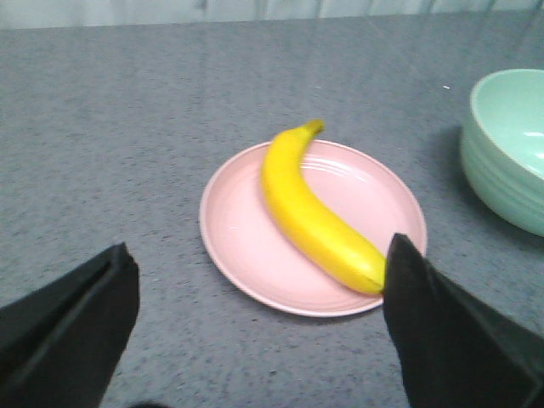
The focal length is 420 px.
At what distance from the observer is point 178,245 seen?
36.5cm

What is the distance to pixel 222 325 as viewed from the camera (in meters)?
0.317

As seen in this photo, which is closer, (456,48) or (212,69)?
(212,69)

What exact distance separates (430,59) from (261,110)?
0.995 ft

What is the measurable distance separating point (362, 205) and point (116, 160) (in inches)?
10.04

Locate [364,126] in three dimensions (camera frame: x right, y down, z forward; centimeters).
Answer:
(11.1, -7.2, 50.8)

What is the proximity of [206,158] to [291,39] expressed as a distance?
0.303 m

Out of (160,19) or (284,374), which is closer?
(284,374)

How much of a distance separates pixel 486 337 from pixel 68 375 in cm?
7.5

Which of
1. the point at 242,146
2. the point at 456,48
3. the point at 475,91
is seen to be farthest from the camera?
the point at 456,48

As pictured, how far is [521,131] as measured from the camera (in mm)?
467

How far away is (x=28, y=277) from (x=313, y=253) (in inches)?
8.92

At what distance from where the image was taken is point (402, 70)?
613 mm

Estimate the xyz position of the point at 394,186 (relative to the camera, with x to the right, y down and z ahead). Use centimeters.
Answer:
(11.9, 0.1, 40.7)

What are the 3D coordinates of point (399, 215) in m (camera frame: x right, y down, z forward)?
(0.120, 0.029, 0.394)

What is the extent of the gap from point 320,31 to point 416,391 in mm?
657

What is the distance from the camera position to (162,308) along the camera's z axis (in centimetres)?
32.3

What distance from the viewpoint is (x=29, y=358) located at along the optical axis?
68 mm

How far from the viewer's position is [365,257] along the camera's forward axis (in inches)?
12.65

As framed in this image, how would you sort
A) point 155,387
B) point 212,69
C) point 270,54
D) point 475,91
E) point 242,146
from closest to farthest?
point 155,387 < point 475,91 < point 242,146 < point 212,69 < point 270,54

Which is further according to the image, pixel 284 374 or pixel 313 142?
pixel 313 142

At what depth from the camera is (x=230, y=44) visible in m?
0.623

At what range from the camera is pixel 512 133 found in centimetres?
46.6
